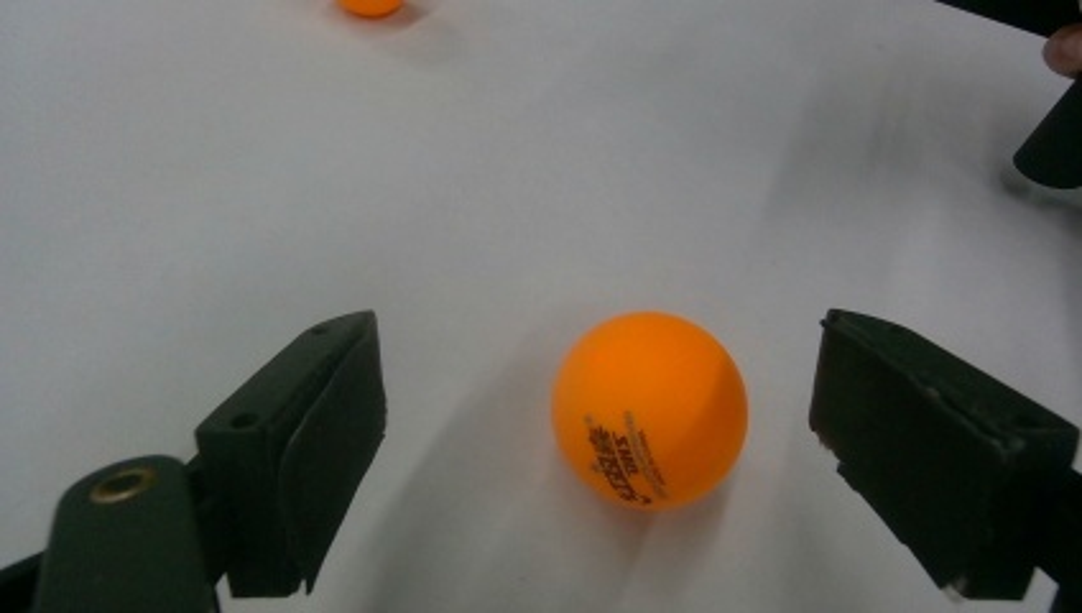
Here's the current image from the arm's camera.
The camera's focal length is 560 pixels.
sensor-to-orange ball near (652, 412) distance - 10cm
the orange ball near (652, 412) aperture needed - 4cm
